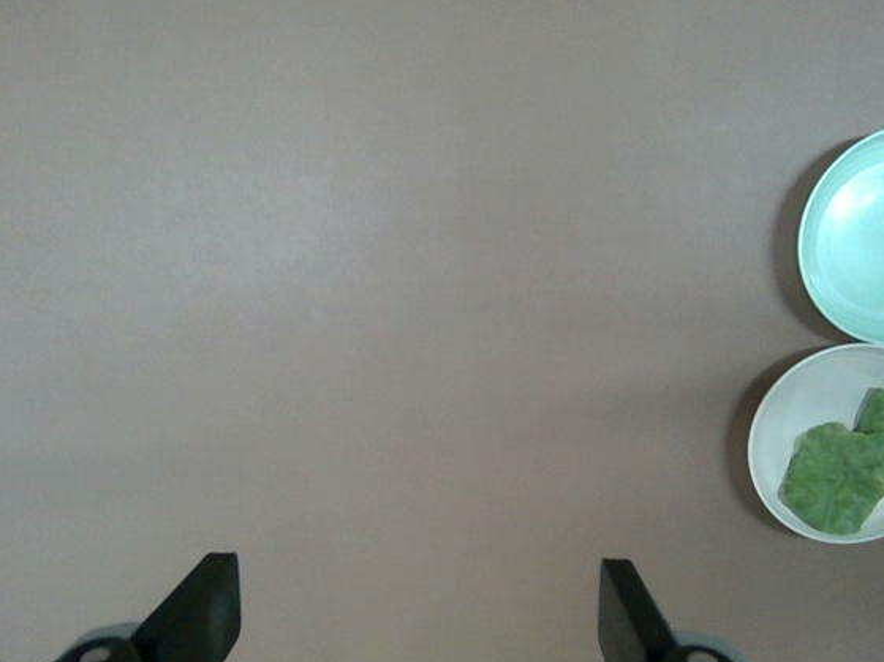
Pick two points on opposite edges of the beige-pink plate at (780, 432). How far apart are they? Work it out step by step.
True span ≈ 19.7 cm
Edges: (853, 345), (853, 542)
Apparent span = 542 - 345 = 197 px
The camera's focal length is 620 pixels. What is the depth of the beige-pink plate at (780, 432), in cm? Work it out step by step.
Distance from the camera = focal length · true span / apparent span = 620 · 19.7 / 197 = 62.0 cm
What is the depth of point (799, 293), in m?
0.582
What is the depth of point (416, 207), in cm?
57.9
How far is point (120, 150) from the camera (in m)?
0.579
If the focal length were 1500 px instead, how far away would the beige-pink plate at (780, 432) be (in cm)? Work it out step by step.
Distance from the camera = focal length · true span / apparent span = 1500 · 19.7 / 197 = 150.0 cm
